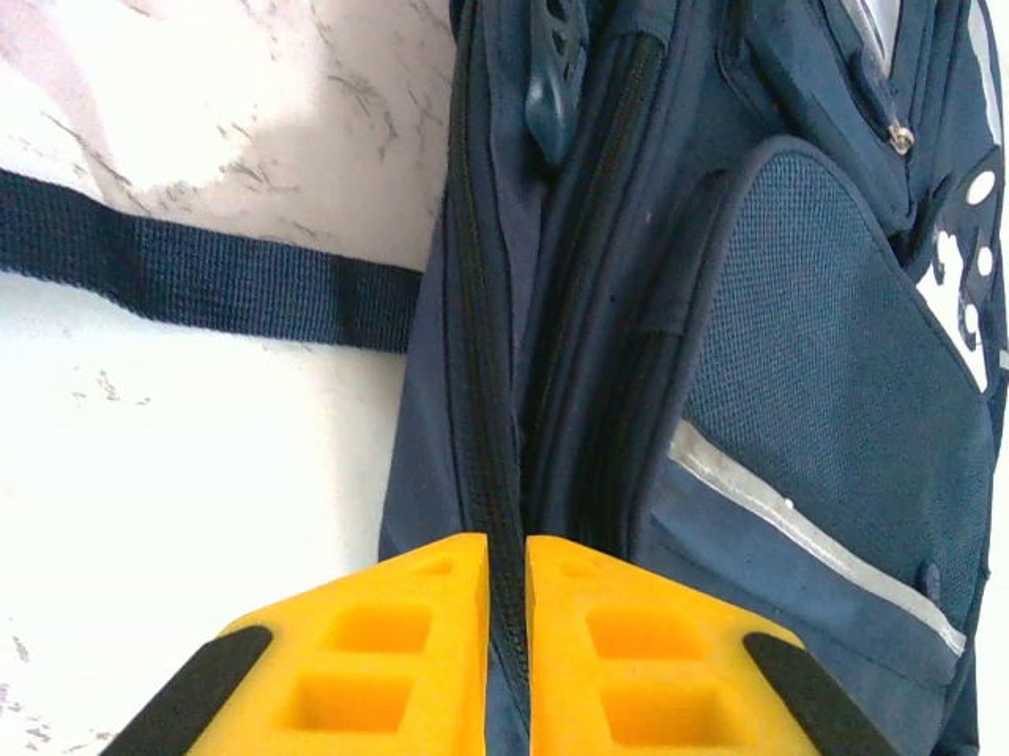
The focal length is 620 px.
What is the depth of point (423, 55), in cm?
18.8
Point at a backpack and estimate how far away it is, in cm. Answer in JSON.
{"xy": [702, 323], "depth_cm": 13.9}
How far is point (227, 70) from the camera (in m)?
0.152
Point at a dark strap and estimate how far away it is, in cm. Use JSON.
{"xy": [169, 271], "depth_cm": 14.2}
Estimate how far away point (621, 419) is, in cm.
14.1
